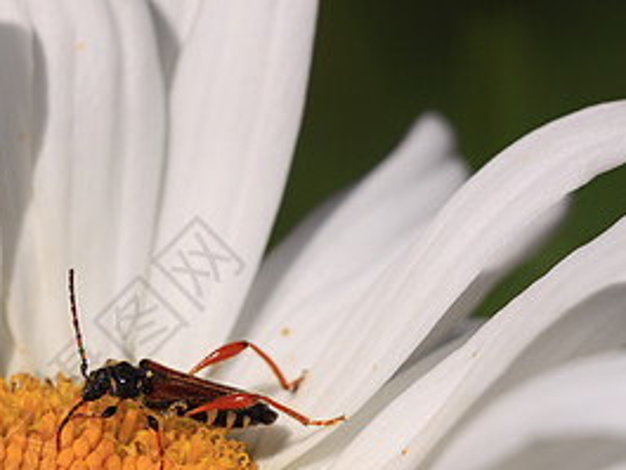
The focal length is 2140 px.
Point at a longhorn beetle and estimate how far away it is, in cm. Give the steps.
Pixel: (180, 388)
Edges: (81, 369), (343, 419)
Apparent size = √((343 - 81)² + (419 - 369)²) = 267 px
Real size ≈ 1.4 cm
Depth = focal length · real size / apparent size = 2140 · 1.4 / 267 = 11.2 cm
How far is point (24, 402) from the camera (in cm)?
11.6
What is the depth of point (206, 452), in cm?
11.5
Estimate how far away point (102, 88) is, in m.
0.121
